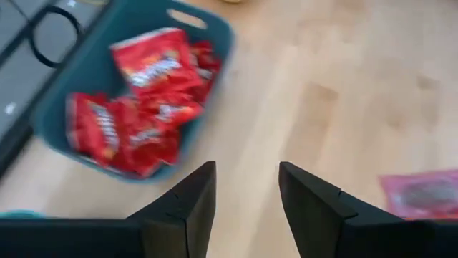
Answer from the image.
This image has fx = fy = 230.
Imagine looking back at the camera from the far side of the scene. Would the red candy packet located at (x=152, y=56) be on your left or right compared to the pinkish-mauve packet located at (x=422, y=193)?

right

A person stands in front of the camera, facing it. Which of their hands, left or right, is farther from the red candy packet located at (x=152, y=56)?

left

